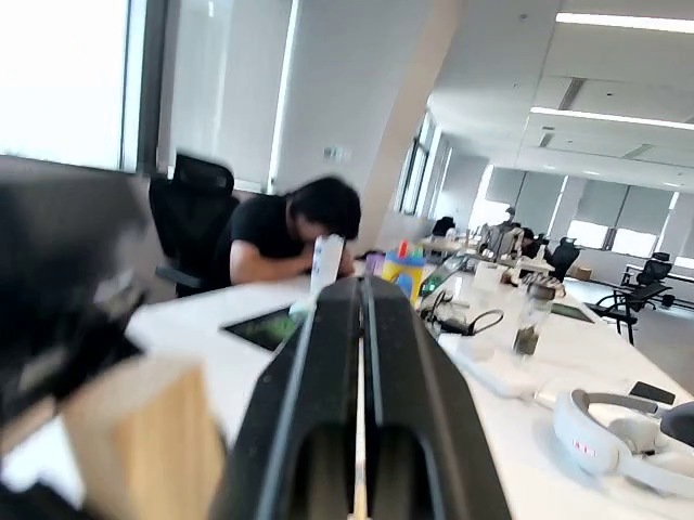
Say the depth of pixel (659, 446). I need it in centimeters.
Roughly 40.5 cm.
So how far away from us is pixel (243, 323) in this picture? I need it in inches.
Roughly 26.0 in.
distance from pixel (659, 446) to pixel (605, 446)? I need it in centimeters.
Roughly 7.3 cm.
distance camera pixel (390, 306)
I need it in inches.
Roughly 2.9 in.
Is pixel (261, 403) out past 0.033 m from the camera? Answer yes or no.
Yes.
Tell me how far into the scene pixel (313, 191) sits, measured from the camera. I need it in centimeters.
Roughly 93.3 cm.
